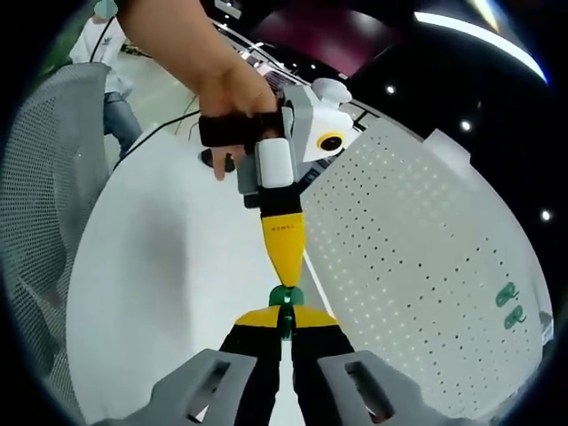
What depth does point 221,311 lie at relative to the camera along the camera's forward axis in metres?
0.206

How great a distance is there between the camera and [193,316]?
175mm

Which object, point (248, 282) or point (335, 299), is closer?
point (248, 282)

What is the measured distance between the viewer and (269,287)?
0.971 feet

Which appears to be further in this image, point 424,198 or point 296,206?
point 424,198

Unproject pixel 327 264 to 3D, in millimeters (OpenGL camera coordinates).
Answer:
(86, -96, -391)

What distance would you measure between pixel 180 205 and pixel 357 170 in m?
0.368

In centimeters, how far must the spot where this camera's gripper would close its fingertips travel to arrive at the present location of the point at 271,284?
18.7

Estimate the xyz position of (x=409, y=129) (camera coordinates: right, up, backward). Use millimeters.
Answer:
(2467, 1821, -2861)

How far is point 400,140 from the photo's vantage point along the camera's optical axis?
329mm

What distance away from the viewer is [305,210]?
47.6cm

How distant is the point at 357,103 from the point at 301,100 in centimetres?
512.7

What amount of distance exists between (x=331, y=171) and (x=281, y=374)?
1.433ft

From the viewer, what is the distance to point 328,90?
0.147m

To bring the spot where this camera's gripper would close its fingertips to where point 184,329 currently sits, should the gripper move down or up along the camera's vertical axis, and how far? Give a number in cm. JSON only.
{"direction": "down", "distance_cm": 6.4}

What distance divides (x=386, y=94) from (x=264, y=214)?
4.227m

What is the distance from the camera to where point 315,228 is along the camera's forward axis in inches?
17.32

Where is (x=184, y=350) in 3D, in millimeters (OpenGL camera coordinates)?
(-107, -136, -138)

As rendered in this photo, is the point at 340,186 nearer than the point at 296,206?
No

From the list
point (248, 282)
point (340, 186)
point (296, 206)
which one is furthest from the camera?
point (340, 186)

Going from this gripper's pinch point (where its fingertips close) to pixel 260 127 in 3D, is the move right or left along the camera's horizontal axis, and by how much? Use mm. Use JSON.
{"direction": "left", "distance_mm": 31}

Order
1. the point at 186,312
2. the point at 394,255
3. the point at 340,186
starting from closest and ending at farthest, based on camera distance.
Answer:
the point at 186,312
the point at 394,255
the point at 340,186

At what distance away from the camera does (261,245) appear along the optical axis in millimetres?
359

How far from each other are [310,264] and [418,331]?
28.0 centimetres

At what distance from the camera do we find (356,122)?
3907 millimetres

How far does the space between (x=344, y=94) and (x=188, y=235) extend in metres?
0.270

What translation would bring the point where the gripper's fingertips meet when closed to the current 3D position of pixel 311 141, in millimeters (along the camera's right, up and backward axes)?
(12, 128, -36)
